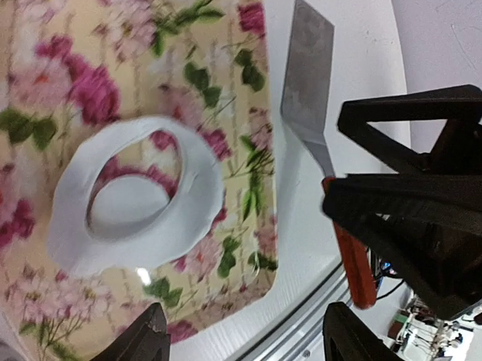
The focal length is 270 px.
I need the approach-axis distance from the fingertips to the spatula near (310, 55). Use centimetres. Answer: 22.5 cm
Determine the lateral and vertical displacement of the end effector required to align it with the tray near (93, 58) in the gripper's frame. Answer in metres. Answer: 0.091 m left, 0.094 m up
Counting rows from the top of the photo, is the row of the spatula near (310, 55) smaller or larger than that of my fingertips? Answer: Smaller
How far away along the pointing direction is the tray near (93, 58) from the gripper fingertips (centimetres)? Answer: 8.5 cm
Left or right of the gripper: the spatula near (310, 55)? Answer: Right
